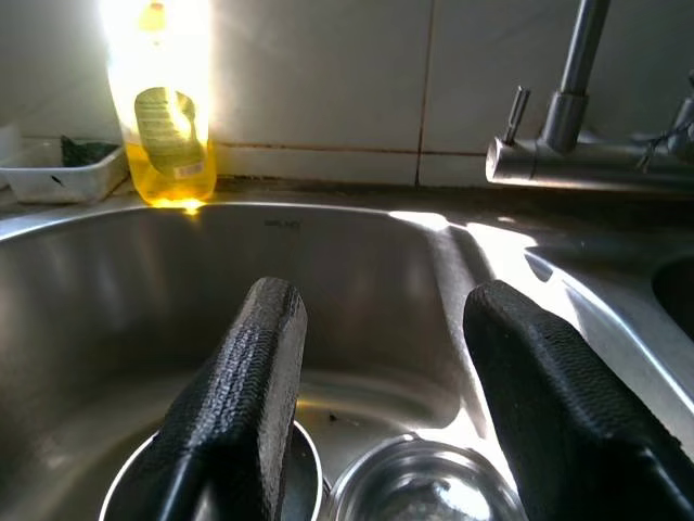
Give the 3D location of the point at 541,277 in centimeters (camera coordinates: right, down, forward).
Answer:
(13.5, 1.5, 30.8)

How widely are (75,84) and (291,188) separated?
0.225 m

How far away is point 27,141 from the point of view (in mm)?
422

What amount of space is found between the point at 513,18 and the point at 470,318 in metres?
0.340

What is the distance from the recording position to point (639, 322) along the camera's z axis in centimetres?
24.9

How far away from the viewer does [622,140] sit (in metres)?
0.293

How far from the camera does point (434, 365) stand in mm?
407

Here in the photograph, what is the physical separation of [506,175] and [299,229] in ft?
0.600

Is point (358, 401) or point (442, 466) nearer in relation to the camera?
point (442, 466)

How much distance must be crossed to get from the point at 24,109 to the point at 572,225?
20.35 inches

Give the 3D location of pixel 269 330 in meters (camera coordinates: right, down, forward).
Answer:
(-0.014, 0.013, 0.076)

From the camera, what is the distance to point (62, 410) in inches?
14.73

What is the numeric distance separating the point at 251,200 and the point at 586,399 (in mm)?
366

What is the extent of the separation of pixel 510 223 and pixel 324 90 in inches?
7.85

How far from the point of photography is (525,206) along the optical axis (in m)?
0.389

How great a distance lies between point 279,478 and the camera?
7.1cm

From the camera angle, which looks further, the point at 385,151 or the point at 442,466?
the point at 385,151

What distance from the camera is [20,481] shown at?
0.341 metres

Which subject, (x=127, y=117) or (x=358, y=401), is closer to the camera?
(x=127, y=117)

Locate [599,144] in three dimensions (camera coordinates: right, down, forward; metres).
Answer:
(0.165, -0.074, 0.290)

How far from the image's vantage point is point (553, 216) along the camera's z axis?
37.2 centimetres
